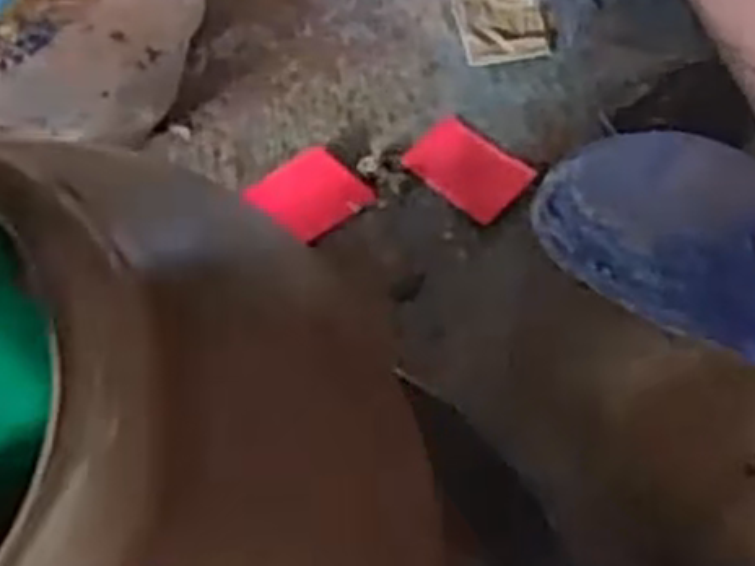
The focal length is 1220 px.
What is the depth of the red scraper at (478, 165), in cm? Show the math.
Edge pixels: (424, 133), (515, 202)
Physical span ≈ 6.9 cm
Span in pixels = sqrt((515 - 424)^2 + (202 - 133)^2) = 114 px
Distance = focal length * physical span / span in pixels = 1220 * 6.9 / 114 = 73.8 cm
